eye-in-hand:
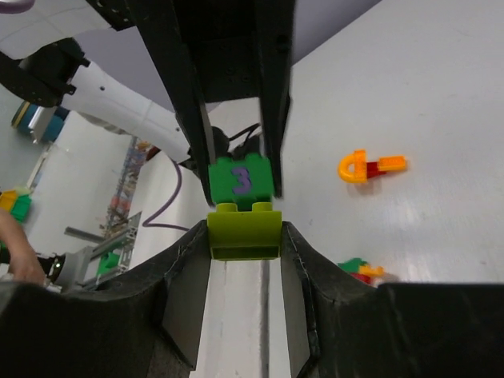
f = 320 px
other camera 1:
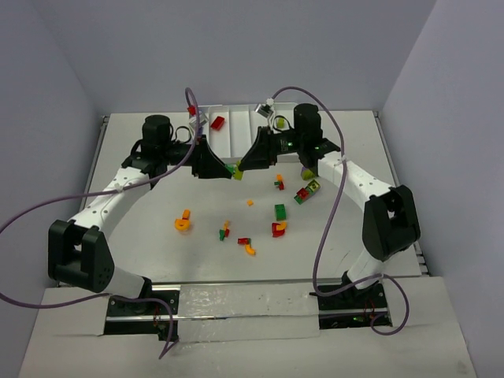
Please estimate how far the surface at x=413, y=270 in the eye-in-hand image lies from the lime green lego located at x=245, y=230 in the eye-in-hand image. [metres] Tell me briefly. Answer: Around 0.286 metres, point to point.
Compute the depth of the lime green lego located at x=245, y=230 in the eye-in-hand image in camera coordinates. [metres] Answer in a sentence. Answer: It's 0.136 metres away.
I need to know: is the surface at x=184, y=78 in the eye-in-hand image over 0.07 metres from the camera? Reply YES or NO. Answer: YES
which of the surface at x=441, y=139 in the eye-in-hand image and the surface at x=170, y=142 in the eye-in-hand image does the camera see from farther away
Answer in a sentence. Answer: The surface at x=170, y=142 in the eye-in-hand image is deeper.
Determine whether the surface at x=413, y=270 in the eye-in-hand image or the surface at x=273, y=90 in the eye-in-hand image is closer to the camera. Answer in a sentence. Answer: The surface at x=273, y=90 in the eye-in-hand image is closest.
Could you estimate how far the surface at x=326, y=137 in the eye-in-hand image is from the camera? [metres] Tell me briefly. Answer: 0.529 metres.
